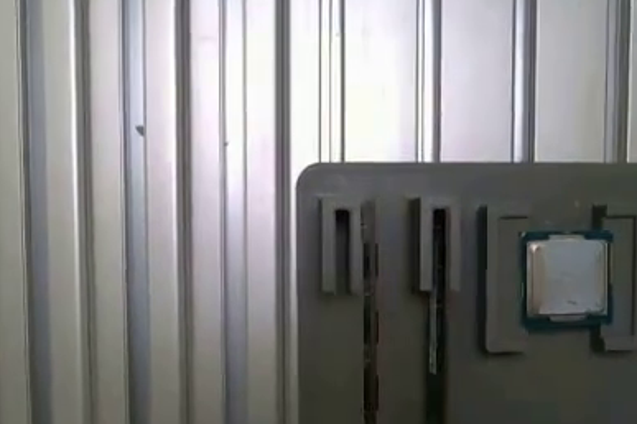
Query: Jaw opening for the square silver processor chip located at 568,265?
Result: 3.2 cm
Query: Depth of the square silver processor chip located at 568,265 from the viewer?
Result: 24.8 cm
